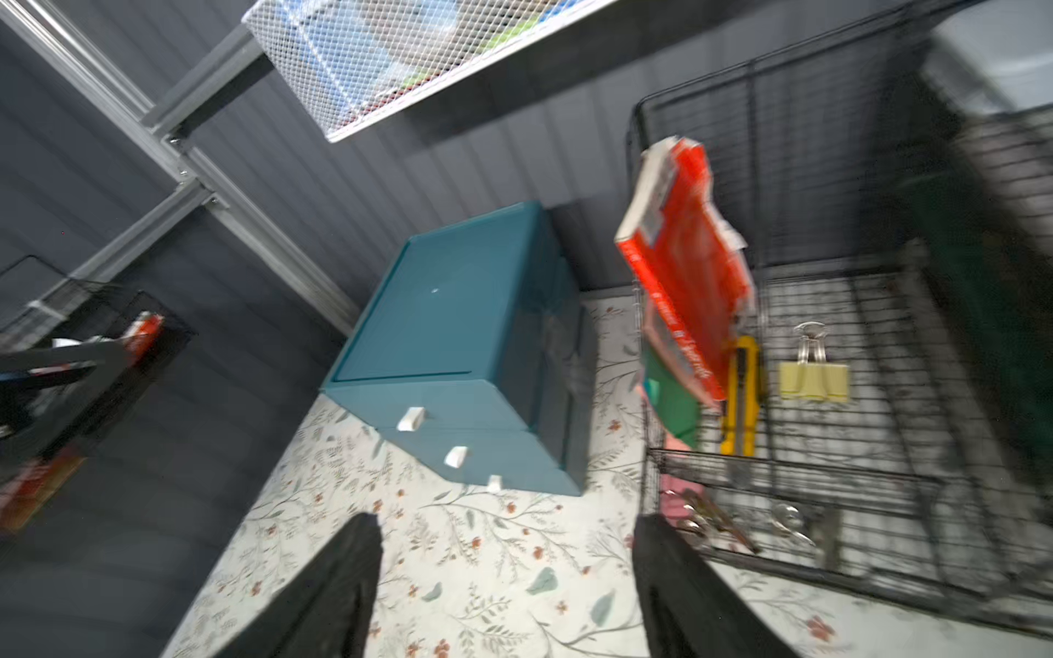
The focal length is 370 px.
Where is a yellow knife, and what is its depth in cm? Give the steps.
Location: (741, 393)
Edge pixels: (735, 456), (751, 336)
Size in the image = √((751 − 735)² + (456 − 336)²) = 121 px
Real size ≈ 13.3 cm
Distance from the camera = focal length × real size ÷ size in the image = 370 × 13.3 ÷ 121 = 40.7 cm
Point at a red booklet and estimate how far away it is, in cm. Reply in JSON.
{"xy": [684, 267], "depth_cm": 32.4}
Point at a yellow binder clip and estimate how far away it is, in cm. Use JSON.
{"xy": [814, 380], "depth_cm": 36.9}
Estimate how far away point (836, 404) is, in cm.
35.6
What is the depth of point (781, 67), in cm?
30.7
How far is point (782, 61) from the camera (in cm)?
30.5
